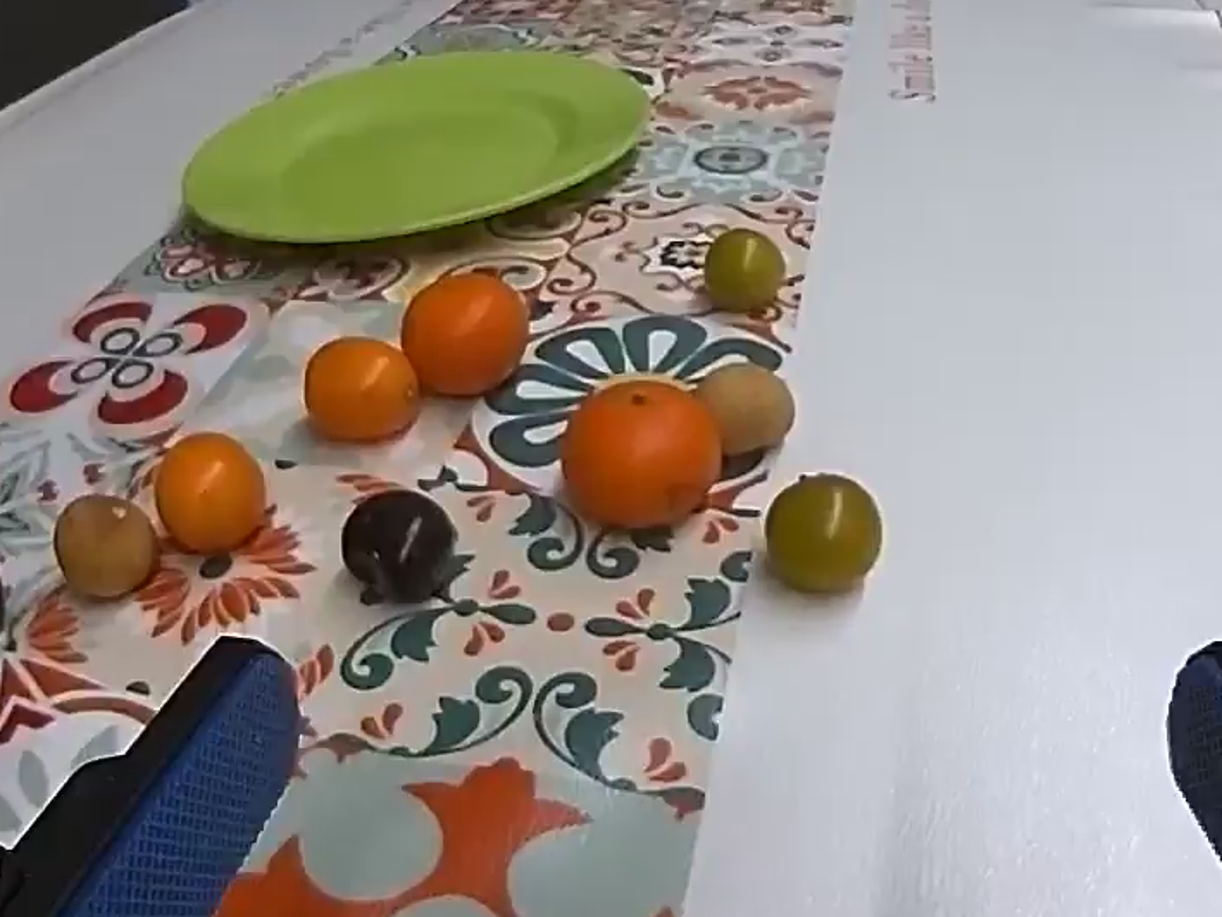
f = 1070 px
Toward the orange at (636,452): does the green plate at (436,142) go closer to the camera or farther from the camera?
closer
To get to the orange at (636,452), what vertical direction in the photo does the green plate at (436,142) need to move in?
down
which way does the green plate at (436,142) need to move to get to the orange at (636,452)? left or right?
right
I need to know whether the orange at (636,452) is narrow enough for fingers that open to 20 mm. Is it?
nope
